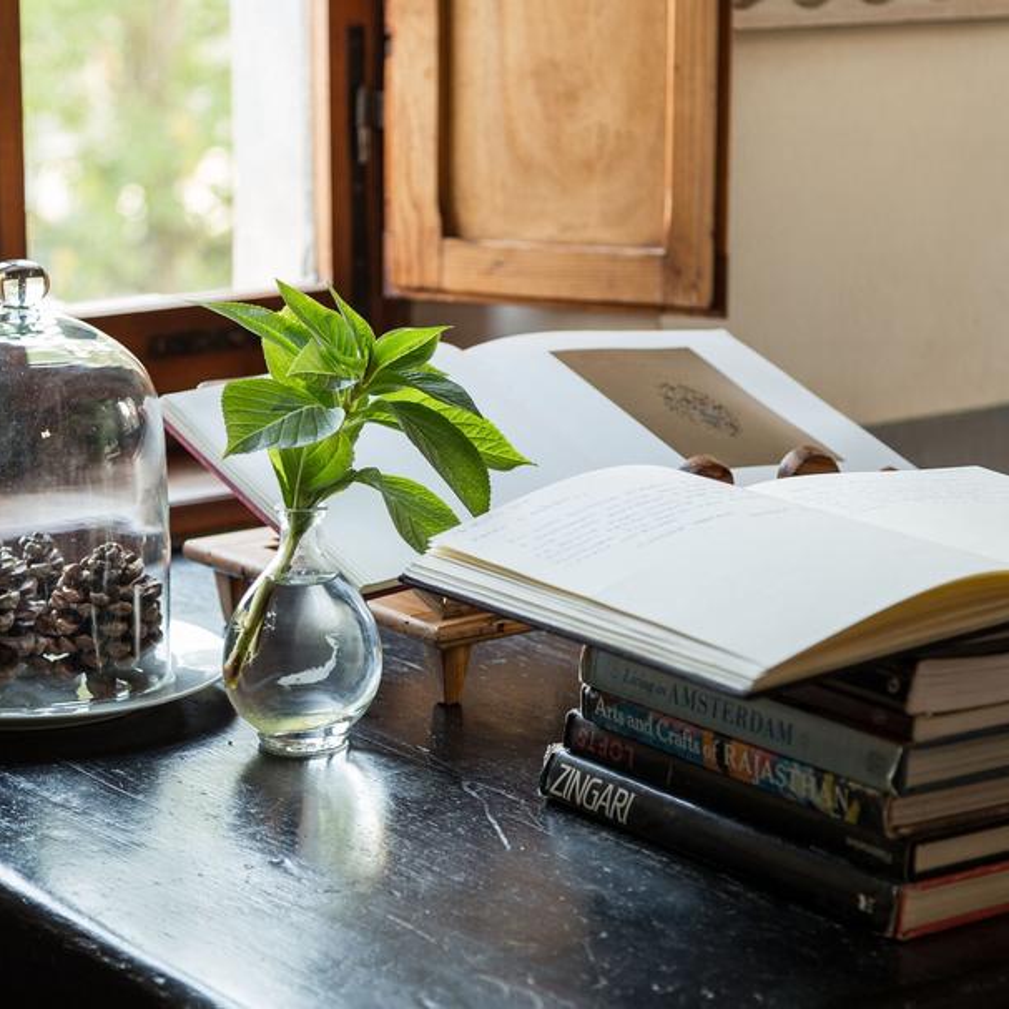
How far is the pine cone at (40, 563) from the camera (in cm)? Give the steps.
Edges: (17, 538), (50, 593)
True size ≈ 3.7 cm
Size in pixels = √((50 - 17)² + (593 - 538)²) = 64 px
Focal length ≈ 1920 px
Distance = focal length × true size / size in pixels = 1920 × 3.7 / 64 = 111.0 cm
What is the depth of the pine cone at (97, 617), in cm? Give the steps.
Edges: (106, 541), (105, 676)
True size ≈ 7.7 cm
Size in pixels = √((106 - 105)² + (676 - 541)²) = 135 px
Distance = focal length × true size / size in pixels = 1920 × 7.7 / 135 = 109.5 cm
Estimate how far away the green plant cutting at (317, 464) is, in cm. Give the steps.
Edges: (232, 302), (232, 689)
True size ≈ 20.2 cm
Size in pixels = 689 - 302 = 387 px
Distance = focal length × true size / size in pixels = 1920 × 20.2 / 387 = 100.2 cm
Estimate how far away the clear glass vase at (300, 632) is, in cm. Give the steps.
Edges: (322, 510), (275, 755)
True size ≈ 13.2 cm
Size in pixels = √((322 - 275)² + (755 - 510)²) = 249 px
Distance = focal length × true size / size in pixels = 1920 × 13.2 / 249 = 101.8 cm
